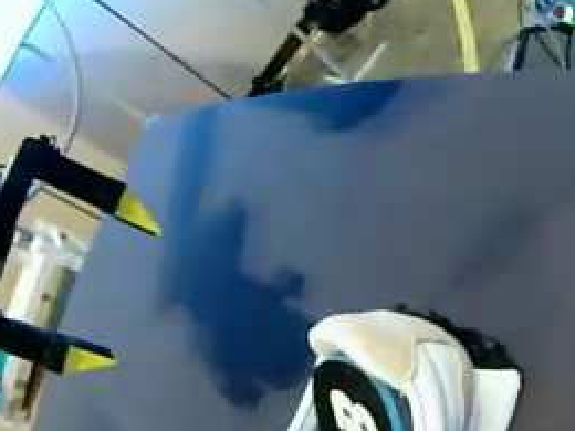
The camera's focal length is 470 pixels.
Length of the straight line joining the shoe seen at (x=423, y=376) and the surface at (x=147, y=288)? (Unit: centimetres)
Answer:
53.0
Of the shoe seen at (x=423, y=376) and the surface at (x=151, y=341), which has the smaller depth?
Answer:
shoe seen at (x=423, y=376)
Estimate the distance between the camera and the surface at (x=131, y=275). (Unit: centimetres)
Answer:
71.3
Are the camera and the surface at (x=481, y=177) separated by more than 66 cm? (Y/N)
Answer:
N
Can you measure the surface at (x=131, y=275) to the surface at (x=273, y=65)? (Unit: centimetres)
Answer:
187.1
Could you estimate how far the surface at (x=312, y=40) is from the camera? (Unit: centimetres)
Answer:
239.7
